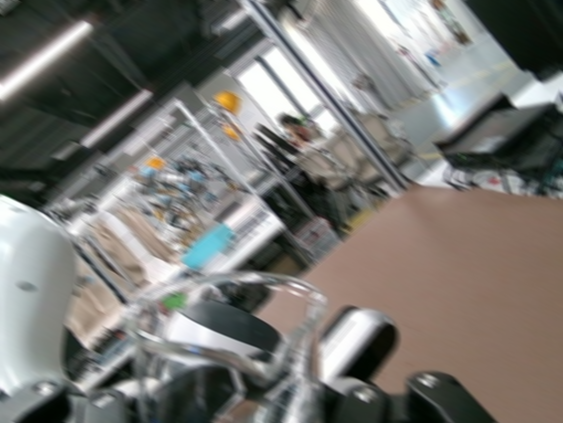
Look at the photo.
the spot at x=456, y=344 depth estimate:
0.60m.
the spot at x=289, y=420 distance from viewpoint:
0.10m.
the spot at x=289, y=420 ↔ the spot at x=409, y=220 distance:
1.03m.
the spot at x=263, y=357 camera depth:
0.11m.
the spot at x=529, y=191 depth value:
0.80m.
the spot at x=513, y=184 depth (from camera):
0.87m.
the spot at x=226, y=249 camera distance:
2.70m.
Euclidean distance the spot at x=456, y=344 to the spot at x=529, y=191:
0.37m.
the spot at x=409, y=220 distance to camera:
1.07m.
